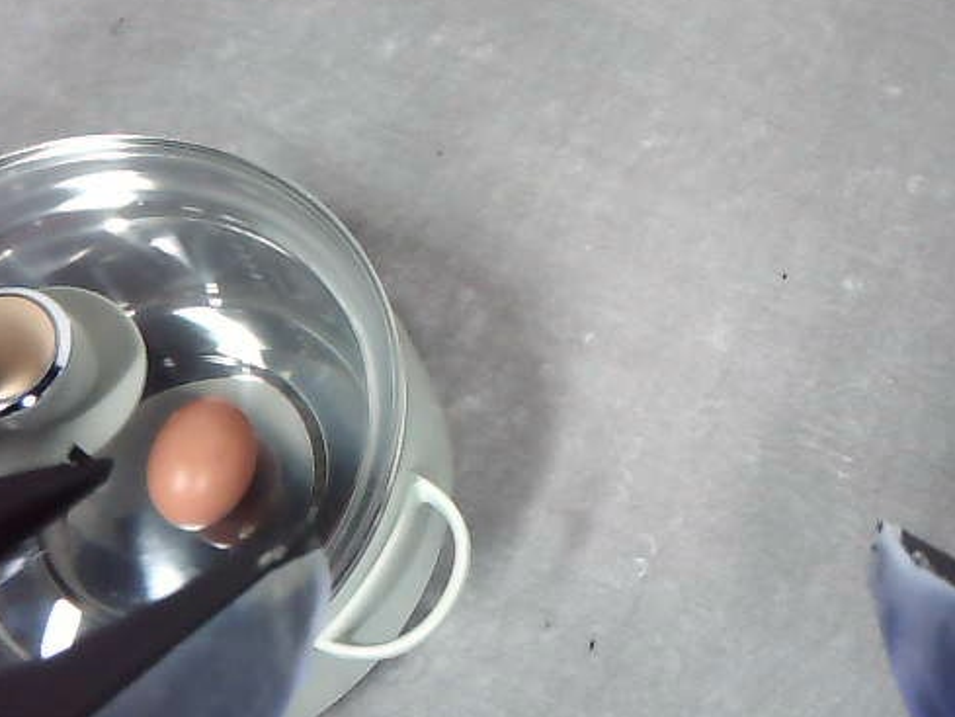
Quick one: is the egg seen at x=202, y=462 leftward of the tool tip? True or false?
true
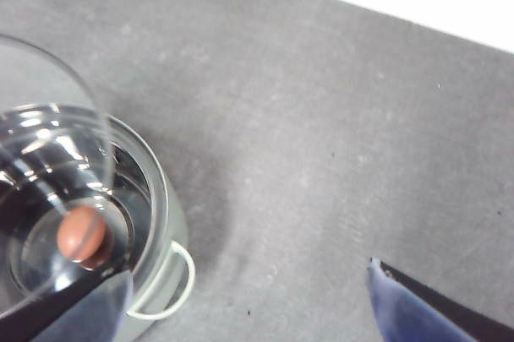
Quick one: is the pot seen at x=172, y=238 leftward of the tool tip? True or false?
true
